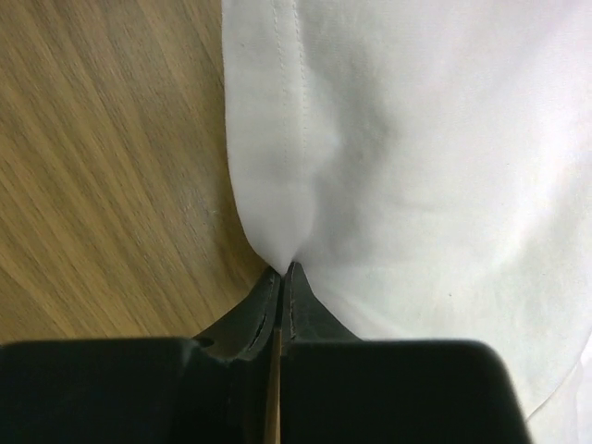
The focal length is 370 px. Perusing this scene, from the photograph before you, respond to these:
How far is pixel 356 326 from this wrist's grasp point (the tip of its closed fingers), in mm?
43

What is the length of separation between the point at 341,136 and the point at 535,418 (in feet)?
0.65

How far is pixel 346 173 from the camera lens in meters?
0.14

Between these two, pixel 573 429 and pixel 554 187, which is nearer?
pixel 554 187

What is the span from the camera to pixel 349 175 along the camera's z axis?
0.466 feet

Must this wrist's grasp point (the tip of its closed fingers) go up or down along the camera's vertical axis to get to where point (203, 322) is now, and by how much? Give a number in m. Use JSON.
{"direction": "down", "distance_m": 0.023}

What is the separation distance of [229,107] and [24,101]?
66 millimetres

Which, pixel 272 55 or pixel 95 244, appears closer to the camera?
pixel 272 55

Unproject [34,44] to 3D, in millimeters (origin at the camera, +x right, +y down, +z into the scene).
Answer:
(-81, -55, 111)

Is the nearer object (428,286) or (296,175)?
(296,175)

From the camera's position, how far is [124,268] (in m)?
0.14

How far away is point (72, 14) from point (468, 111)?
13.3 centimetres

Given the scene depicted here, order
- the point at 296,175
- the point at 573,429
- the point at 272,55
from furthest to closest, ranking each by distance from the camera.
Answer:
the point at 573,429 → the point at 296,175 → the point at 272,55

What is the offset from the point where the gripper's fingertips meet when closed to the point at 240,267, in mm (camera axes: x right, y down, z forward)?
(-18, -2, 0)

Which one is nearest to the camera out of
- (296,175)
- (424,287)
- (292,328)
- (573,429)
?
(292,328)

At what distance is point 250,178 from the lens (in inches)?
5.30

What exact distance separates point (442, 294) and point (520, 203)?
51mm

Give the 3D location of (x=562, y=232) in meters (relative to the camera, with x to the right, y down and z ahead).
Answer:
(0.119, 0.004, 0.163)

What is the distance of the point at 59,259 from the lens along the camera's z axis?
140mm

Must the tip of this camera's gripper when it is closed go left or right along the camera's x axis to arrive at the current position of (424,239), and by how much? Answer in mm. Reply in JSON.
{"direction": "right", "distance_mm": 57}

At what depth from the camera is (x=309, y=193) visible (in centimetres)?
14.1

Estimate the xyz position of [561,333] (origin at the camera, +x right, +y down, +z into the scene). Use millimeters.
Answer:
(135, 55, 184)

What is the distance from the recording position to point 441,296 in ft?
0.54

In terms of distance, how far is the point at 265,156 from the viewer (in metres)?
0.13

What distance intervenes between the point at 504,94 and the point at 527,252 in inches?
2.91

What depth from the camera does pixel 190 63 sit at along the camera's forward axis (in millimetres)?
117
